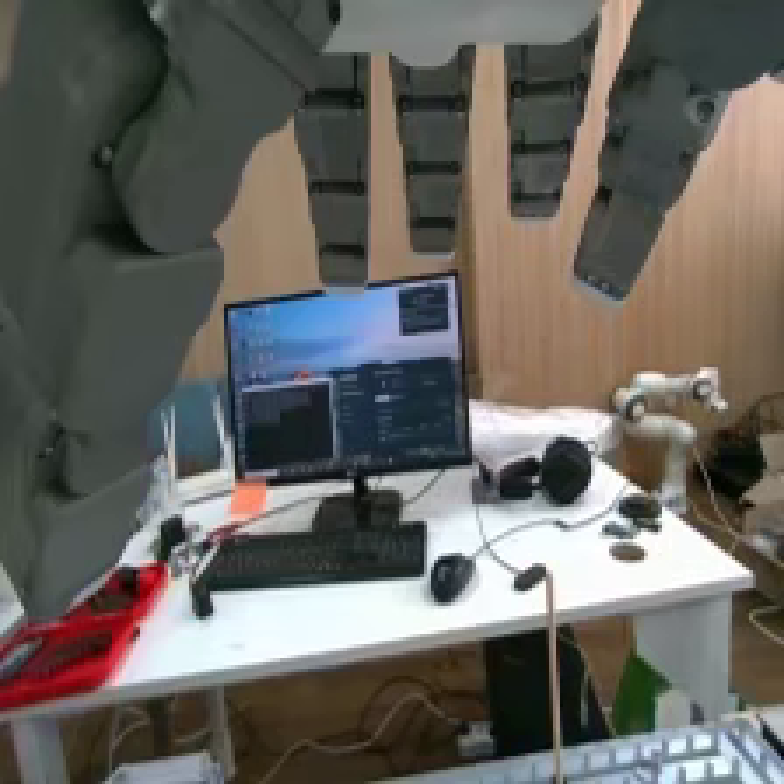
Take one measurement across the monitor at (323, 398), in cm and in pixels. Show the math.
Physical size ≈ 53.2 cm
Opposite edges: (234, 406), (464, 386)
Size in pixels = √((464 - 234)² + (406 - 386)²) = 231 px
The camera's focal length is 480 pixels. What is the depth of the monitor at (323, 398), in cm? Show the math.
Depth = focal length · physical size / size in pixels = 480 · 53.2 / 231 = 110.5 cm
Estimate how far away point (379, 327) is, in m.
1.08
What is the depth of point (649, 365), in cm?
281.3
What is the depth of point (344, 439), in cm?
109.4
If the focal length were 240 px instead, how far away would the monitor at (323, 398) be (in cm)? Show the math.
Depth = focal length · physical size / size in pixels = 240 · 53.2 / 231 = 55.3 cm
